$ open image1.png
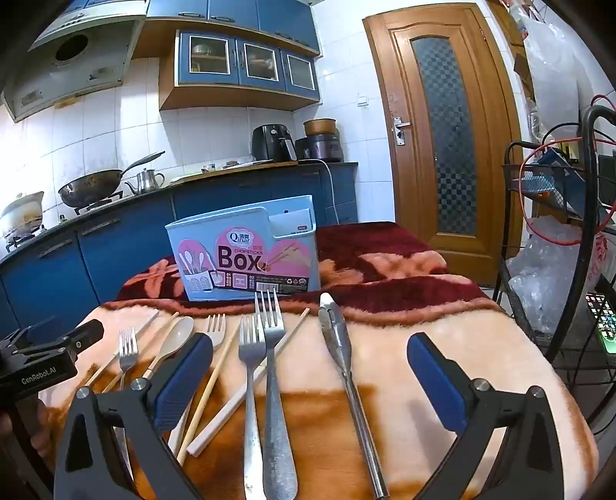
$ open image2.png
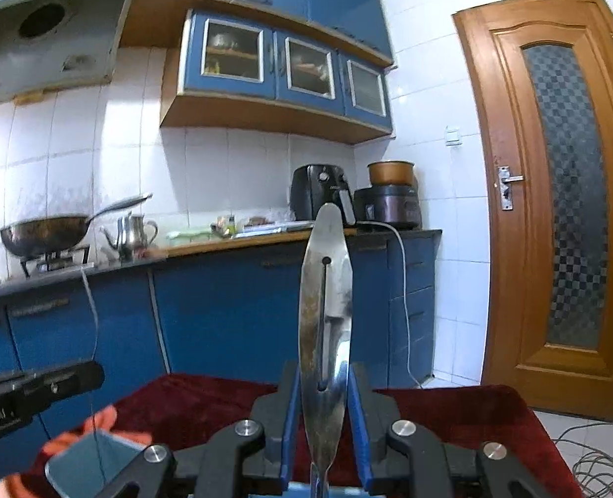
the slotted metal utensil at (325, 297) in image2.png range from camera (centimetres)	11
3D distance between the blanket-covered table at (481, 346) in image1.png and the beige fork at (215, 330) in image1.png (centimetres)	24
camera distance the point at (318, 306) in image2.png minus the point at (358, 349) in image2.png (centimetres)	-94
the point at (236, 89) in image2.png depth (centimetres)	96
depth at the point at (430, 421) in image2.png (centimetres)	28
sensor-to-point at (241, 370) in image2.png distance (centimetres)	76
